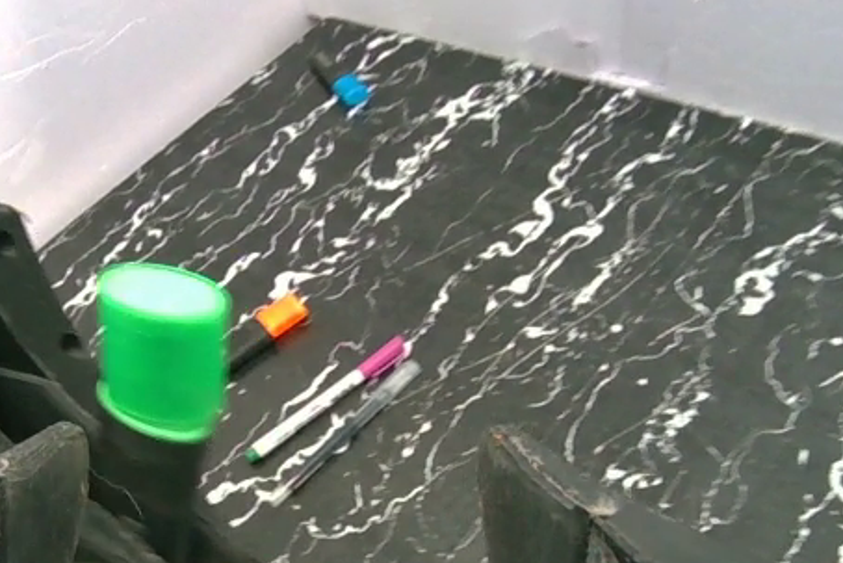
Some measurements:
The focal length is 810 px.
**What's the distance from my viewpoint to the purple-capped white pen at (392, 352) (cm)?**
roughly 58.8 centimeters

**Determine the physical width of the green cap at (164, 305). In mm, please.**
roughly 26 millimeters

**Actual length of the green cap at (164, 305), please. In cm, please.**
roughly 3.8 centimeters

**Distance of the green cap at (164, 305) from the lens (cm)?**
roughly 15.5 centimeters

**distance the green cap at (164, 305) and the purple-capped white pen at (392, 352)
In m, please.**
roughly 0.441 meters

